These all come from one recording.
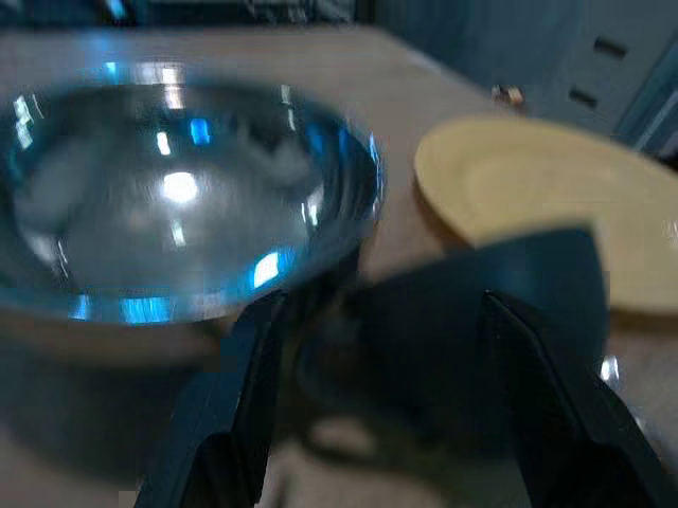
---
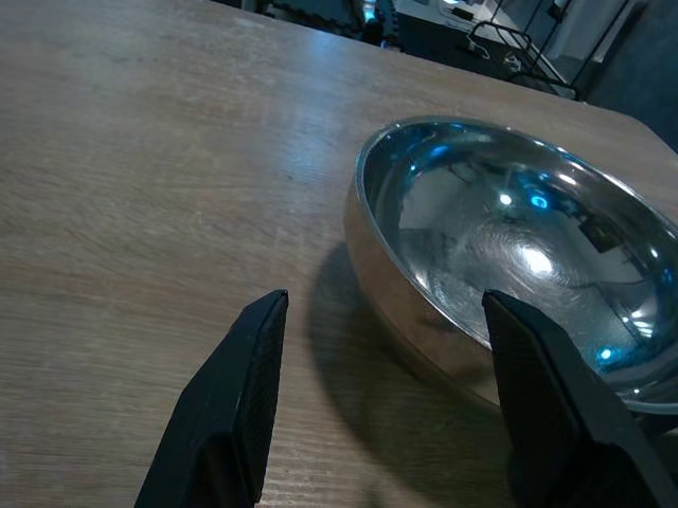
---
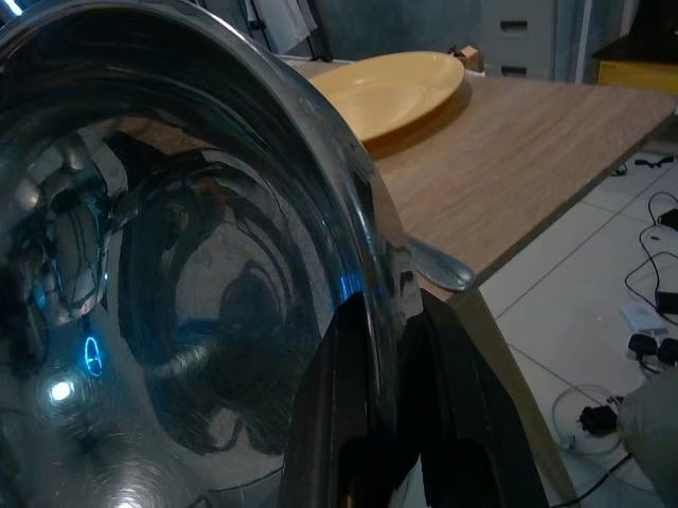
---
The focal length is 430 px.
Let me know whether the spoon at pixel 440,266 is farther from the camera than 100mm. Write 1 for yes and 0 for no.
1
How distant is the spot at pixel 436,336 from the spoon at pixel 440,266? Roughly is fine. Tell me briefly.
Somewhere around 148mm.
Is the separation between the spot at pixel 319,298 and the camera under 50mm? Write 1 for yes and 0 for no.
0
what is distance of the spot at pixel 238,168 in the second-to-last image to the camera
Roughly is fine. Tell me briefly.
Maybe 245mm.
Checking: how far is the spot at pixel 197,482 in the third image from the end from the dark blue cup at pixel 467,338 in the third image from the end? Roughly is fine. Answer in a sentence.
They're about 77mm apart.
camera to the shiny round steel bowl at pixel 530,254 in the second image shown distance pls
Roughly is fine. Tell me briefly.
Maybe 221mm.
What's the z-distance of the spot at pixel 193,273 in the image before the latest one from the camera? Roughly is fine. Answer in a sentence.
The spot at pixel 193,273 in the image before the latest one sits about 188mm away.
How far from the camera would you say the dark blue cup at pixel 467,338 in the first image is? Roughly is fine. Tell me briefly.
Maybe 113mm.
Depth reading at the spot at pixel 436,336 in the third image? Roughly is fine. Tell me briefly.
Roughly 75mm from the viewpoint.
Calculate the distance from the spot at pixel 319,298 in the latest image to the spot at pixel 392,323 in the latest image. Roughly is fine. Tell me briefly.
About 43mm, straight-line.
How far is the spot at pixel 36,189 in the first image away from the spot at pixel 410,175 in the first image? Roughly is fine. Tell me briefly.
199mm
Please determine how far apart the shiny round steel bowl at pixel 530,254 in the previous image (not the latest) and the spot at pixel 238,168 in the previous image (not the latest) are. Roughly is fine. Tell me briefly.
Close to 167mm.
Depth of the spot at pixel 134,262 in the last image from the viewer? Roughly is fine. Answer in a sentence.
It's about 145mm away.
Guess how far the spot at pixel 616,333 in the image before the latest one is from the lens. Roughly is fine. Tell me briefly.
About 192mm from the camera.
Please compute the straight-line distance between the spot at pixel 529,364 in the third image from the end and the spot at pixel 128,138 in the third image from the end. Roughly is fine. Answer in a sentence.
I get 198mm.
